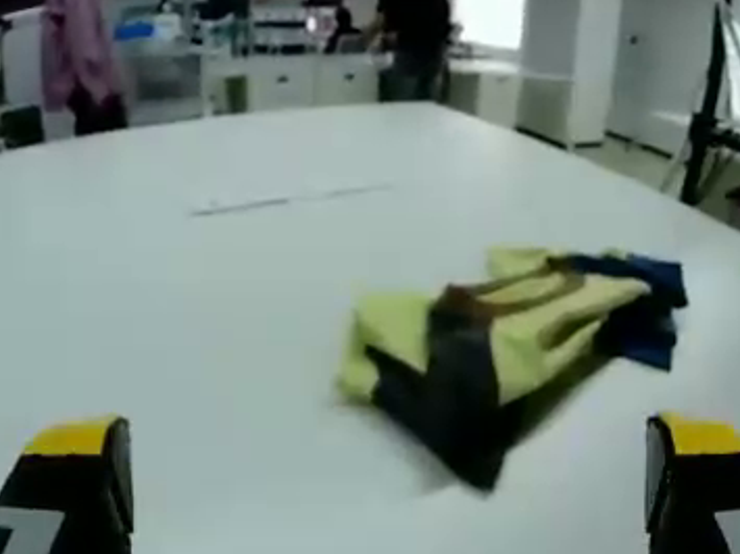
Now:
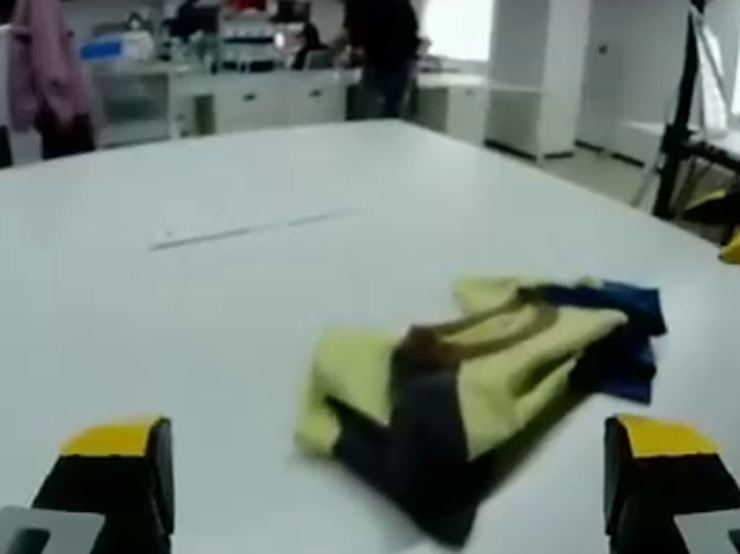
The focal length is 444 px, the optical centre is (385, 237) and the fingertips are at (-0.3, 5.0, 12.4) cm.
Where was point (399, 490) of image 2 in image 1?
[432, 434]
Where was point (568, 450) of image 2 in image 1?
[593, 407]
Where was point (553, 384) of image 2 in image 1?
[579, 342]
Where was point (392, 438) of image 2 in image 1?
[428, 385]
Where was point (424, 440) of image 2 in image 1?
[458, 388]
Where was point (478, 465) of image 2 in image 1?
[508, 411]
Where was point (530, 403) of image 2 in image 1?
[558, 357]
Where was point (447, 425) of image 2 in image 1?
[480, 375]
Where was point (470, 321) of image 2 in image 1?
[501, 283]
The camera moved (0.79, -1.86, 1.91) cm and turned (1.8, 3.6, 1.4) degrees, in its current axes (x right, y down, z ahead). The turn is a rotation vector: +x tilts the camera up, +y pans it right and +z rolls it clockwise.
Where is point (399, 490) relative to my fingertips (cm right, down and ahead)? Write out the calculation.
Match in image 1: (432, 434)
Lens distortion: too large to triangulate
Depth ≈ 21.6 cm
Right of the camera ≈ 0.8 cm
Down from the camera ≈ 14.0 cm
From the fingertips = (right, down, depth) - fingertips = (0.8, 14.0, 21.6) - (-0.3, 5.0, 12.4) = (1.1, 9.0, 9.2) cm
Would closing now pinch that exact spot? no
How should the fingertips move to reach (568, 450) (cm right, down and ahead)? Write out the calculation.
Match in image 1: (593, 407)
Lens distortion: too large to triangulate
Depth ≈ 24.6 cm
Right of the camera ≈ 11.8 cm
Down from the camera ≈ 13.9 cm
From the fingertips = (right, down, depth) - fingertips = (11.8, 13.9, 24.6) - (-0.3, 5.0, 12.4) = (12.1, 8.9, 12.2) cm
Would closing now pinch that exact spot? no
